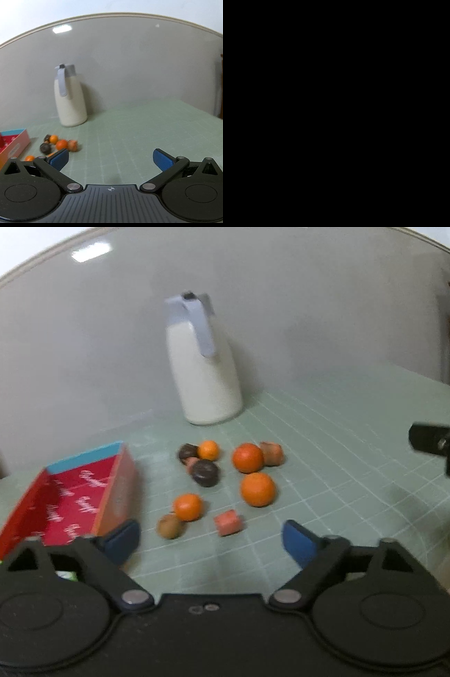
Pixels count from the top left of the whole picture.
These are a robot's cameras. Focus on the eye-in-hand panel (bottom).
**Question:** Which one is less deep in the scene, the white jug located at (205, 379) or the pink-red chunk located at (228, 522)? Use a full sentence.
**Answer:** Between the white jug located at (205, 379) and the pink-red chunk located at (228, 522), the lens is nearest to the pink-red chunk.

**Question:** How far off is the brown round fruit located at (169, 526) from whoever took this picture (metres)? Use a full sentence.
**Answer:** The camera sees the brown round fruit located at (169, 526) at a depth of 0.252 metres.

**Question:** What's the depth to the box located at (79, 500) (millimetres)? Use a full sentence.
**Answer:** The box located at (79, 500) is at a depth of 358 millimetres.

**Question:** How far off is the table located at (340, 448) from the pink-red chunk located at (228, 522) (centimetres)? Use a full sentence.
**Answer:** The pink-red chunk located at (228, 522) and the table located at (340, 448) are 20.3 centimetres apart.

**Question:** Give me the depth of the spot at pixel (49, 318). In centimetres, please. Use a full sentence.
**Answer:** The spot at pixel (49, 318) lies at roughly 45.8 centimetres from the camera.

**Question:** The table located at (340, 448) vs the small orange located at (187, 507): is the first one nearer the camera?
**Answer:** Nope.

